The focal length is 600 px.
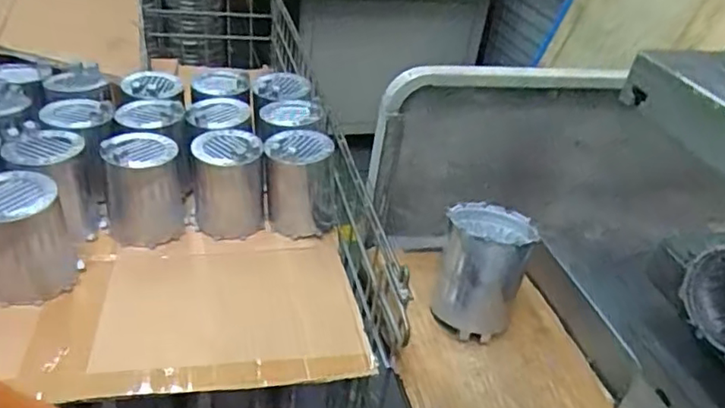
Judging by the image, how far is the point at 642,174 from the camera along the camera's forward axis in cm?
85.2

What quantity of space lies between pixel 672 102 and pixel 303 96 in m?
0.563

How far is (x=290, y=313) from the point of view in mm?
722

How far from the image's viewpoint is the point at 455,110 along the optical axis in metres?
0.719

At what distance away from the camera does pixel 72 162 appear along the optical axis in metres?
0.682

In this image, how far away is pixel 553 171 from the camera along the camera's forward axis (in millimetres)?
811

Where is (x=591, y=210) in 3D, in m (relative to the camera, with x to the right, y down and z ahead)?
(0.327, 0.011, 0.862)

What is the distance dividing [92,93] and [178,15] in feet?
2.264

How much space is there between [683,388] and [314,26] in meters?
1.768

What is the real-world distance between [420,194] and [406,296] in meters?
0.249

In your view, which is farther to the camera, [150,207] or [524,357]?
[150,207]

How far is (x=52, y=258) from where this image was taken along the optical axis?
0.593 meters

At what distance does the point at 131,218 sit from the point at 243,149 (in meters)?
0.161

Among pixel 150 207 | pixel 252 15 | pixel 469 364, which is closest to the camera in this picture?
pixel 469 364

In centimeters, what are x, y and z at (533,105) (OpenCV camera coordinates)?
(20.7, -11.9, 73.8)

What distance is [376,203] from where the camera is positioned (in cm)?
76.0

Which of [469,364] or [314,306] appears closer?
[469,364]

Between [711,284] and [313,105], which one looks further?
[313,105]

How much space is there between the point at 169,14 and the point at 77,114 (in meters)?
0.760

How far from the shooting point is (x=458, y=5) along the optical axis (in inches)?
85.60

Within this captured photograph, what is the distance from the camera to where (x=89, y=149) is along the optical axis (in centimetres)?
70.6

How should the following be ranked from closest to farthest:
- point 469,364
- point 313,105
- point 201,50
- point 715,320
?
point 715,320
point 469,364
point 313,105
point 201,50

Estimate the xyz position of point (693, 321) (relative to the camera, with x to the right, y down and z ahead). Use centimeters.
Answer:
(29.8, 10.6, 54.2)
